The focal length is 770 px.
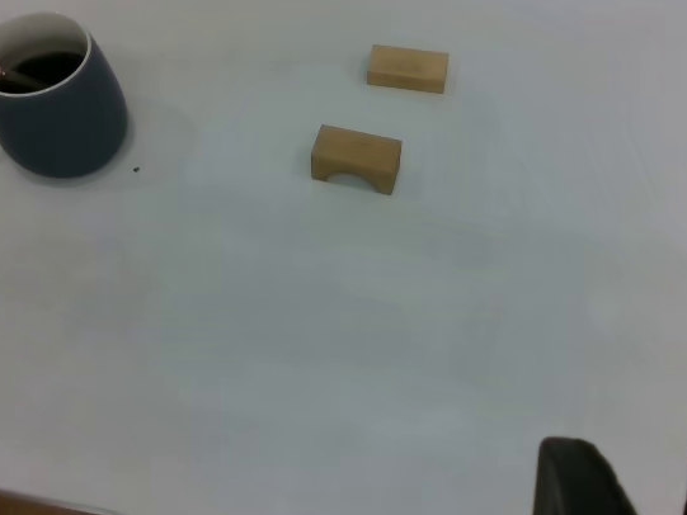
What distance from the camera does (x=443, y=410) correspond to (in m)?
0.471

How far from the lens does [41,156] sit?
0.517 m

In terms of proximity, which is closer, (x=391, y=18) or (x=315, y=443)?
(x=315, y=443)

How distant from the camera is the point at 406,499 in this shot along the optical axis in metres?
0.443

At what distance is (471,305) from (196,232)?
192 millimetres

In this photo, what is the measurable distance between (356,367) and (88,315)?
0.573ft

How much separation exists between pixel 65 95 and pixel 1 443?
21.5 cm

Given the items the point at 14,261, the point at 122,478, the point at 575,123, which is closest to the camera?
the point at 122,478

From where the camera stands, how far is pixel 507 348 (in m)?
0.492

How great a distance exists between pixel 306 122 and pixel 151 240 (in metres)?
0.146

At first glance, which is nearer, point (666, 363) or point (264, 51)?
point (666, 363)

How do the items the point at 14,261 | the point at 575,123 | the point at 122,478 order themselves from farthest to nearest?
the point at 575,123 → the point at 14,261 → the point at 122,478

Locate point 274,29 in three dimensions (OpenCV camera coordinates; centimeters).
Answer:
(-5.4, -18.1, 62.0)

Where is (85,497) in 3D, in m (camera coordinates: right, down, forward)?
(-0.147, 0.137, 0.438)

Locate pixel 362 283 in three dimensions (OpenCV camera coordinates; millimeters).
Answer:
(13, 17, 512)

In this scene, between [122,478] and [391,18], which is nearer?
[122,478]

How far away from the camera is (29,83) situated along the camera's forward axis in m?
0.509

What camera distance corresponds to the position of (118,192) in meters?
0.540

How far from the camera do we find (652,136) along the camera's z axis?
1.903 feet

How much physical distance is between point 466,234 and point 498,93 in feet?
0.426

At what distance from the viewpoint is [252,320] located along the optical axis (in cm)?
49.6

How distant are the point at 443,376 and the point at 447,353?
0.016 metres

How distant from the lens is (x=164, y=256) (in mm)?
517
